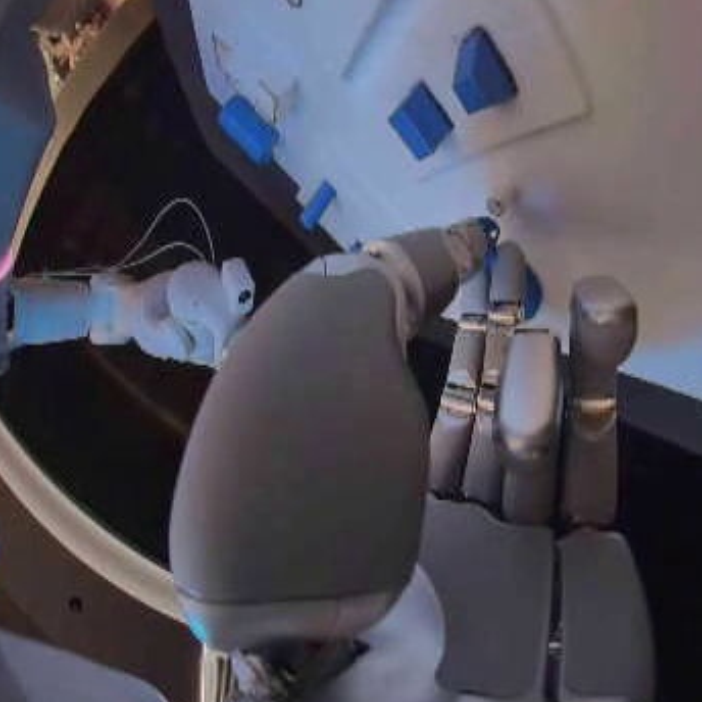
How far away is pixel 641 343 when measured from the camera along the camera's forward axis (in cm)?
10.2

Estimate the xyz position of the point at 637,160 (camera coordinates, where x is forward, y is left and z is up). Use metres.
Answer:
(0.050, -0.095, 0.053)

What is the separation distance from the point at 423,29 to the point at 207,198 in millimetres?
662

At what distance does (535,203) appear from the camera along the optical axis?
103 millimetres

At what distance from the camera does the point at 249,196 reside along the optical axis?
592mm

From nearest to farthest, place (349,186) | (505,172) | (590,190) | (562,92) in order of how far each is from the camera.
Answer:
(562,92) → (590,190) → (505,172) → (349,186)

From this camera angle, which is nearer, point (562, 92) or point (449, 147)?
point (562, 92)

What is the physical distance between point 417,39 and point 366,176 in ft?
0.388

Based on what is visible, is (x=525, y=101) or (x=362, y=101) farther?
(x=362, y=101)

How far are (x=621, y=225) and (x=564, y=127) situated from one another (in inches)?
1.70

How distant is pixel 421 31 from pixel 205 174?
2.144 feet

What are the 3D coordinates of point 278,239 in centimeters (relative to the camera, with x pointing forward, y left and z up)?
(65.0, 18.2, 21.4)

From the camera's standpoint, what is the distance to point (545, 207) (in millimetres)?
100

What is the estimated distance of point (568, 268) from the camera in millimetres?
115

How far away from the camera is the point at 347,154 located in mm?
190

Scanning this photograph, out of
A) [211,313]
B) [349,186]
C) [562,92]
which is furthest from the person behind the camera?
[211,313]

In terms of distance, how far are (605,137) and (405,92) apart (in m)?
0.090

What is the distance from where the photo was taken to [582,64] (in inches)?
1.79

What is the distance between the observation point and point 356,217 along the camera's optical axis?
10.66 inches

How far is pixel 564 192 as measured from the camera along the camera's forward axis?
3.39 inches

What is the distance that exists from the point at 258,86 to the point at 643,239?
0.795ft

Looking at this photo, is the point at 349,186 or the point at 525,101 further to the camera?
the point at 349,186

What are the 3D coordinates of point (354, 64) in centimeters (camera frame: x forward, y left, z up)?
(11.4, 0.4, 11.8)
